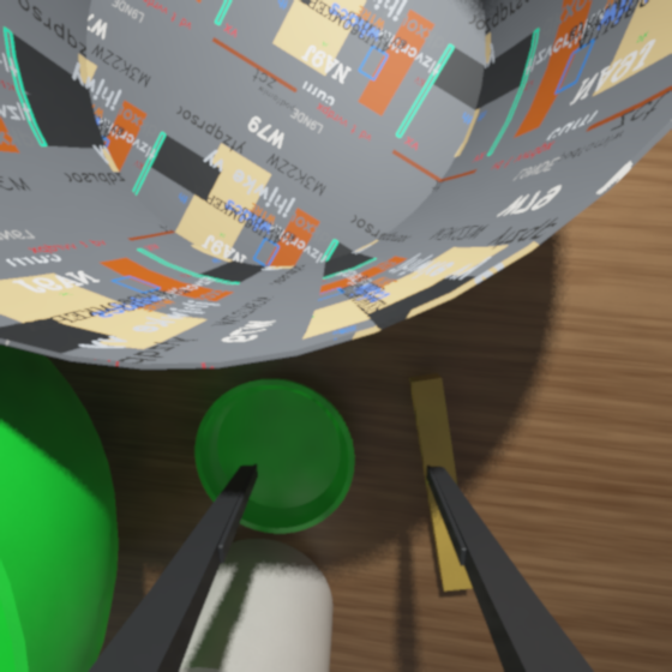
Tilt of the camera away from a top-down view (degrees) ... 9
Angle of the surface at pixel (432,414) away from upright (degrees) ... 90
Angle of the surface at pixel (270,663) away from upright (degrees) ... 0
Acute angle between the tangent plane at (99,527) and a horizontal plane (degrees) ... 71
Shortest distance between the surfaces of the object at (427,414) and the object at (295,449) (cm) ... 3.2
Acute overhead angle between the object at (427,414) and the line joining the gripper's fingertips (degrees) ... 80
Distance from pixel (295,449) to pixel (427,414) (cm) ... 6.8
